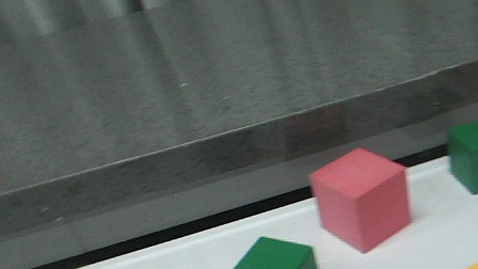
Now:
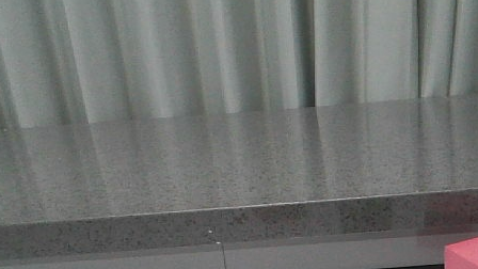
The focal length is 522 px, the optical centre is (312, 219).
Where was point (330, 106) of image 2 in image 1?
[160, 7]
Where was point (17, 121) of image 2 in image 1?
out of view
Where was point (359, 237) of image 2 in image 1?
[219, 179]
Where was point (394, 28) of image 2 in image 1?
out of view
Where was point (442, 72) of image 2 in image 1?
out of view
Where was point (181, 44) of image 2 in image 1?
out of view
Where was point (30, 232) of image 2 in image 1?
out of view
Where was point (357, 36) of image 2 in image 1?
out of view
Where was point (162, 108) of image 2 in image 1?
out of view
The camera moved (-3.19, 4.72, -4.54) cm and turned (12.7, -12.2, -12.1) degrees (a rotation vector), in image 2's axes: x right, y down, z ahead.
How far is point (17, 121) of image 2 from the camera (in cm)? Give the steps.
In image 1: out of view, so can't triangulate
Depth by eye ≈ 111.3 cm
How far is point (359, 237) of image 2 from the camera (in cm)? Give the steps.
In image 1: (219, 179)
Lens distortion: small
Corrected for the turn = (219, 179) rotated by (-12.7, 12.2, 12.1) degrees = (329, 288)
Parallax in y = 288 - 237 = 51 px
Pixels from centre = 288 - 219 = 69 px
Depth = (focal length · move down - pixels from centre · move ahead) / parallax = (522 · 4.72 - 69 · (-4.54)) / 51 = (2463.84 - (-313.26)) / 51 = 2777.1 / 51 = 54.5 cm
